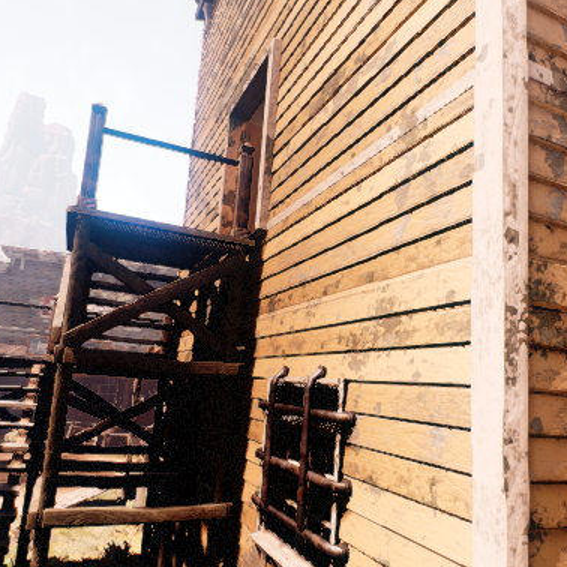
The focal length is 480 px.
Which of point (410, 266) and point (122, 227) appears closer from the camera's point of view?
point (410, 266)

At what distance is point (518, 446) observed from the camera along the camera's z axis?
7.16 ft

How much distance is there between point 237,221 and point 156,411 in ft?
15.6

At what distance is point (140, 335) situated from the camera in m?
23.8

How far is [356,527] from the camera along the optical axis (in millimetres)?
3044

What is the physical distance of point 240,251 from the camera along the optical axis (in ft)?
17.6

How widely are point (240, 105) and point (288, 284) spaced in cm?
356

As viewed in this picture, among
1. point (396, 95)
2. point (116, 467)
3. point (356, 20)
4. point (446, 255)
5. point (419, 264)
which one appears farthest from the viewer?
point (116, 467)

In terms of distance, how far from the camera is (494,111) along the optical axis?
8.34 ft

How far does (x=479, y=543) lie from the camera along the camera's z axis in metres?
2.15

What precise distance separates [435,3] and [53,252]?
2344cm

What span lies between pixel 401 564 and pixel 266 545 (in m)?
1.80

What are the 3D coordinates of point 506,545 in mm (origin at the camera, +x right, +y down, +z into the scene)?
(979, 1159, 2067)

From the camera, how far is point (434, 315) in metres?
2.73

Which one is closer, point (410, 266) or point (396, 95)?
point (410, 266)

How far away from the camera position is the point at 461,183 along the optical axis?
8.83 ft

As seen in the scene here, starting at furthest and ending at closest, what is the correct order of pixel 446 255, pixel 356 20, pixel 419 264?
pixel 356 20 > pixel 419 264 > pixel 446 255

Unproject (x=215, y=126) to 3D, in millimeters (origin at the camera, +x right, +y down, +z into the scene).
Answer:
(-1218, -2726, 8648)

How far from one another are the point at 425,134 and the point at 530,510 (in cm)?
217

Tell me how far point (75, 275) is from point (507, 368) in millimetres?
3881

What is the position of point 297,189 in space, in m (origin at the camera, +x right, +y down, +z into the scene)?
(0.13, -0.90, 4.81)

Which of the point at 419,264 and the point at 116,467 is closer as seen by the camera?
the point at 419,264

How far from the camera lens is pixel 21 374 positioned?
20.7ft
